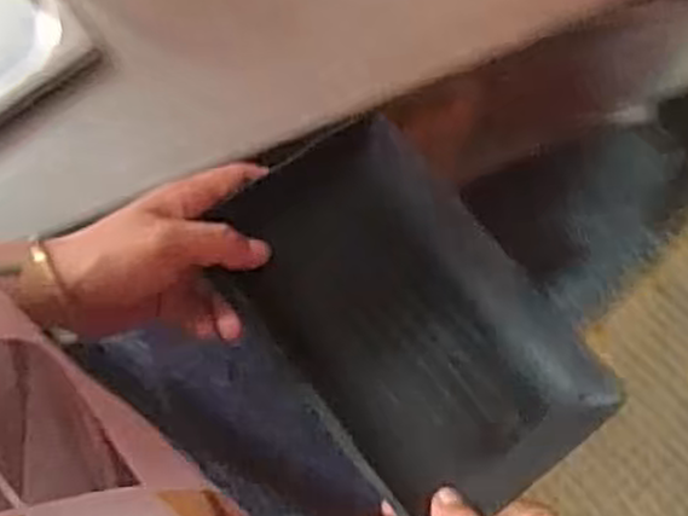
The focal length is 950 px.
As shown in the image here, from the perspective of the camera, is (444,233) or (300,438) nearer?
(444,233)

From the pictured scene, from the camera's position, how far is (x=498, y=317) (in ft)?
1.594

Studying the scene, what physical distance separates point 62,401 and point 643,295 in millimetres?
1225

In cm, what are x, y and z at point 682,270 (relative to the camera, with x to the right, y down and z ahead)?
(51.8, 1.9, 144.0)

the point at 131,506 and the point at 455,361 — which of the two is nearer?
the point at 131,506

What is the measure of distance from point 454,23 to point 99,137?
0.290m

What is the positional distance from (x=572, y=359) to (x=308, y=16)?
0.404 metres

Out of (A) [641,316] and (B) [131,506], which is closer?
(B) [131,506]

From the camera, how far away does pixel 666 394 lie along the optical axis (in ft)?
4.595

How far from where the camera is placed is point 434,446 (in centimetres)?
48.0

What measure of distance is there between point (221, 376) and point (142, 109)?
0.674 meters

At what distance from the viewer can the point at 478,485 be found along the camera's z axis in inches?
18.47

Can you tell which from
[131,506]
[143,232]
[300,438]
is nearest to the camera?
[131,506]

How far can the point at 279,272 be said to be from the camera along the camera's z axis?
502 mm

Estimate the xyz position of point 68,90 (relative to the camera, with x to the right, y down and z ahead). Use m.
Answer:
(-0.206, -0.126, 0.727)

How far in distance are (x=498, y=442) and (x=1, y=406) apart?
0.246 meters

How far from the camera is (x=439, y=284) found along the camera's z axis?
1.620 ft

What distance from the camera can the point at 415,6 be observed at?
29.86 inches

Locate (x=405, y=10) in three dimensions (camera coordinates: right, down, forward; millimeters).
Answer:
(49, -195, 759)

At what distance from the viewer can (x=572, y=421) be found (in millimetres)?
469

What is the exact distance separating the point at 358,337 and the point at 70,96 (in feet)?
1.165

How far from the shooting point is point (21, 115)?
731mm

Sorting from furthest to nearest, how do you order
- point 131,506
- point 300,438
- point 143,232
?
point 300,438 > point 143,232 > point 131,506
